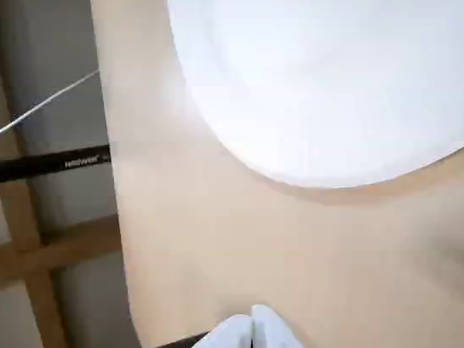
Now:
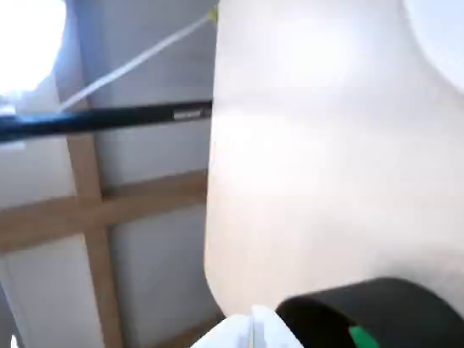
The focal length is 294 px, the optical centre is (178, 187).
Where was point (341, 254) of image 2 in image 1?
[198, 298]
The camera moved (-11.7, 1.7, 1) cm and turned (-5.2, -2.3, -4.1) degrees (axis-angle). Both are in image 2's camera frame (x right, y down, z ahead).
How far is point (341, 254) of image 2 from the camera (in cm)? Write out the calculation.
Match in image 1: (198, 298)
Lens distortion: small
Without the rotation = (198, 298) rotated by (5.2, 2.3, 4.1) degrees = (202, 270)
Disparity in x = 202 - 341 = -139 px
Pixels from centre = 202 - 178 = 24 px
Depth = (focal length · move right - pixels from centre · move ahead) / disparity = (294 · (-11.7) - 24 · 1) / (-139) = (-3439.8 - 24) / (-139) = -3463.8 / (-139) = 24.9 cm
